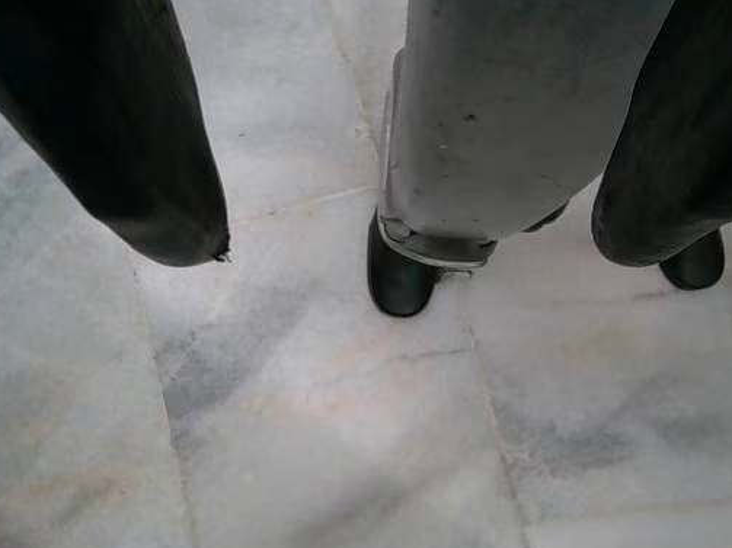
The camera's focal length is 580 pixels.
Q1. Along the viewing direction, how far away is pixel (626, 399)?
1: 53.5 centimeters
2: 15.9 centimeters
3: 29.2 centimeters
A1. 1

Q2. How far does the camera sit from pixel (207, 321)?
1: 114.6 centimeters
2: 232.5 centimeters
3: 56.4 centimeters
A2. 3

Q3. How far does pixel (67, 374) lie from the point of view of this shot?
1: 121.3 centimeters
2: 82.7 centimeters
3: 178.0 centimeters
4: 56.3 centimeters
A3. 4

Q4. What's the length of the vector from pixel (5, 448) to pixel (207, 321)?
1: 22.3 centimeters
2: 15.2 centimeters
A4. 1

